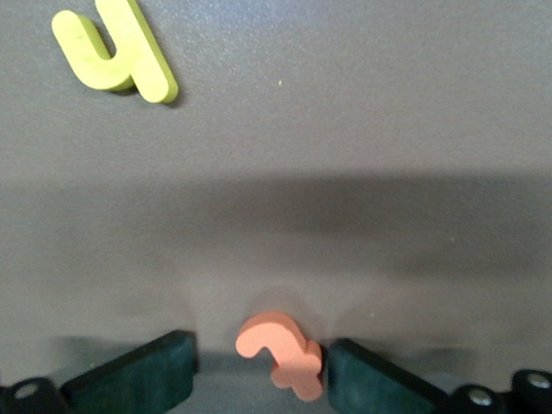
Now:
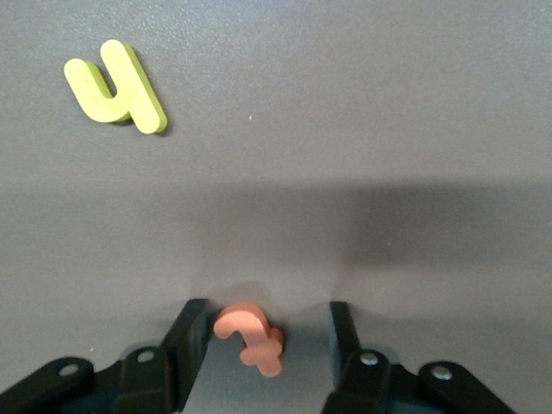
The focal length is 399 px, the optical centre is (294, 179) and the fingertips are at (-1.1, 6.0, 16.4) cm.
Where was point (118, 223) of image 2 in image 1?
[121, 214]
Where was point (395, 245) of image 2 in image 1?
[459, 240]
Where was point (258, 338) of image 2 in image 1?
[291, 355]
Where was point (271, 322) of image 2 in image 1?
[306, 335]
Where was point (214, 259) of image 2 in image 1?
[236, 258]
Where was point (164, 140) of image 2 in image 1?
[175, 112]
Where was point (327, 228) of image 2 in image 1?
[373, 219]
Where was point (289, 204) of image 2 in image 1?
[328, 190]
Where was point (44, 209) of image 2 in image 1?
[34, 197]
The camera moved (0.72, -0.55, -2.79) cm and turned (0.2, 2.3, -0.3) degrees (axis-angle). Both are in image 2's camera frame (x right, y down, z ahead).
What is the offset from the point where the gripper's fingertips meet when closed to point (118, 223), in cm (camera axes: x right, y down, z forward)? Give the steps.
In image 1: (121, 214)
Lens distortion: small
Corrected for the turn = (121, 214) rotated by (-0.2, -2.3, 0.3) degrees = (101, 215)
Disparity in x = 101 - 118 = -17 px
Pixels from centre = 101 - 294 = -193 px
Depth = (focal length * move right - pixels from centre * move ahead) / disparity = (399 * 0.72 - (-193) * (-2.79)) / (-17) = (287.28 - 538.47) / (-17) = -251.19 / (-17) = 14.8 cm
Right of the camera = (x - centre x) * depth / focal length = (118 - 294) * 14.8 / 399 = -6.5 cm
Down from the camera = (y - centre y) * depth / focal length = (223 - 179) * 14.8 / 399 = 1.6 cm
Offset = (right, down, depth) - fingertips = (-6.5, 1.6, 14.8) - (-1.1, 6.0, 16.4) = (-5.4, -4.4, -1.6) cm
Between the fingers? no
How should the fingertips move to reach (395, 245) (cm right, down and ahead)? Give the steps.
In image 1: (459, 240)
Lens distortion: small
Corrected for the turn = (459, 240) rotated by (-0.2, -2.3, 0.3) degrees = (440, 241)
Disparity in x = 440 - 395 = 45 px
Pixels from centre = 440 - 294 = 146 px
Depth = (focal length * move right - pixels from centre * move ahead) / disparity = (399 * 0.72 - 146 * (-2.79)) / 45 = (287.28 - (-407.34)) / 45 = 694.62 / 45 = 15.4 cm
Right of the camera = (x - centre x) * depth / focal length = (395 - 294) * 15.4 / 399 = 3.9 cm
Down from the camera = (y - centre y) * depth / focal length = (245 - 179) * 15.4 / 399 = 2.5 cm
Offset = (right, down, depth) - fingertips = (3.9, 2.5, 15.4) - (-1.1, 6.0, 16.4) = (5.0, -3.5, -1.0) cm
Between the fingers? no
